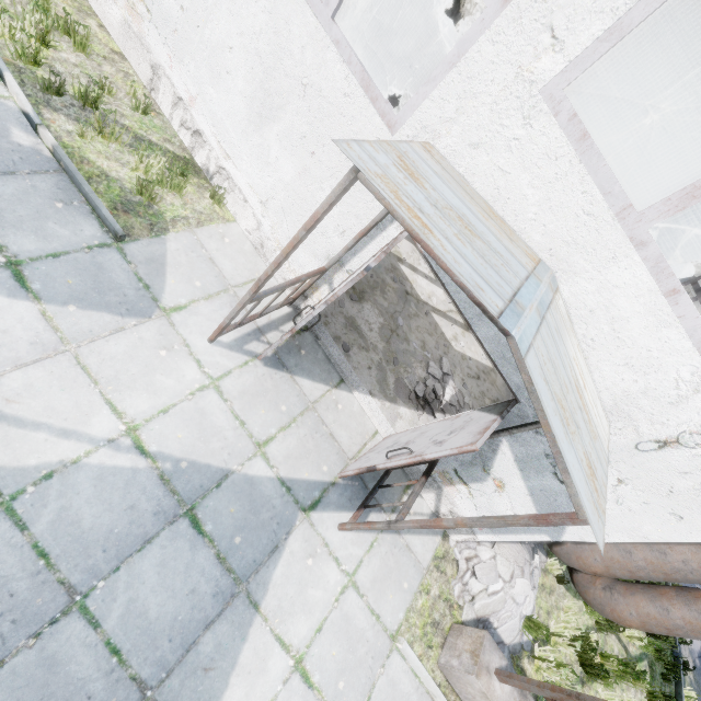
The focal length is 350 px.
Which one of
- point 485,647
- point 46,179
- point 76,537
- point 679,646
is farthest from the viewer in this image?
point 679,646

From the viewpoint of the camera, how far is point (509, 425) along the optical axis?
4.26m

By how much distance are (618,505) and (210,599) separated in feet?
14.6

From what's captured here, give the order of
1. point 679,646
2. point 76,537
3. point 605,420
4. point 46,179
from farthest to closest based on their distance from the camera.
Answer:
point 679,646 → point 46,179 → point 605,420 → point 76,537

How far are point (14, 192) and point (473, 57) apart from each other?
4.72 meters

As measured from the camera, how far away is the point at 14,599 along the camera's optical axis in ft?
8.78

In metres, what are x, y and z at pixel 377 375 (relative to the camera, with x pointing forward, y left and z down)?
(5.98, -0.46, 0.42)

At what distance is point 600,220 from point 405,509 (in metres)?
3.41

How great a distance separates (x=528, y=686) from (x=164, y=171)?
320 inches

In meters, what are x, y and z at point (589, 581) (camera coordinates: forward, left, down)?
(5.56, -3.80, 3.66)

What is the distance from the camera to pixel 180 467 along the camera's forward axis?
3703 mm

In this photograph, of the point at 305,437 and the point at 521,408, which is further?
the point at 305,437

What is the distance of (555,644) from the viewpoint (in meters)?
6.25

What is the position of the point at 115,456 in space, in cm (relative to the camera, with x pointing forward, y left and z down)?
(339, 228, 102)

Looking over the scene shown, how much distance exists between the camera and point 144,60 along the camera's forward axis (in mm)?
5129

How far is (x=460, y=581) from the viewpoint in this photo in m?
5.48

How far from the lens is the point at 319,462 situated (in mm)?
4758

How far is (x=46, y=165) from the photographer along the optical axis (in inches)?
158

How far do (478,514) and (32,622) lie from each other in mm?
5003

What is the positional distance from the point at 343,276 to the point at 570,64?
9.73ft

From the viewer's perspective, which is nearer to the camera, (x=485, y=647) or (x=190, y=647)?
(x=190, y=647)

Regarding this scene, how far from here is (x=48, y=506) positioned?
298cm

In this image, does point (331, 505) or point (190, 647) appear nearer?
point (190, 647)
